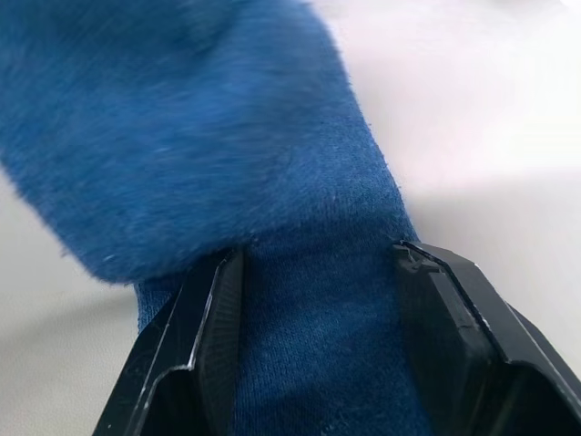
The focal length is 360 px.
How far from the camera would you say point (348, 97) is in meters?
0.109

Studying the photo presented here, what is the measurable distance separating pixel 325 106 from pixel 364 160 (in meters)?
0.019

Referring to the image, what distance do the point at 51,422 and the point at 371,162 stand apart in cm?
10.4

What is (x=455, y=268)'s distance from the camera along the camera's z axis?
0.074 m

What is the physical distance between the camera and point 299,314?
0.089 meters

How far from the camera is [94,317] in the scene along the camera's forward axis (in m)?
0.087

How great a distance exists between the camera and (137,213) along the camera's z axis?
7.7cm

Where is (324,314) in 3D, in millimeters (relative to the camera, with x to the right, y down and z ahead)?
(9, 24, 90)

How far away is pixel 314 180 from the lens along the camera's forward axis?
0.307 ft

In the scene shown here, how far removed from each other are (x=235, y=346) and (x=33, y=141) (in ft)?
0.205

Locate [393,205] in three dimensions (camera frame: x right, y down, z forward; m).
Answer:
(0.028, -0.003, 0.099)

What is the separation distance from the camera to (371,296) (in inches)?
3.61

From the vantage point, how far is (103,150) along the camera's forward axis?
0.077 m

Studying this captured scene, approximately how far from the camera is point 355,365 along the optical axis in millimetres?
85

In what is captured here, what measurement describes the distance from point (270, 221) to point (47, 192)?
0.050 metres

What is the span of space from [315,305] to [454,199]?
0.057m

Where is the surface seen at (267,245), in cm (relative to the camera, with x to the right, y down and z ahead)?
(-0.6, 0.7, 8.9)

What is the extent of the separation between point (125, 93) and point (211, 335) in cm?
5.8
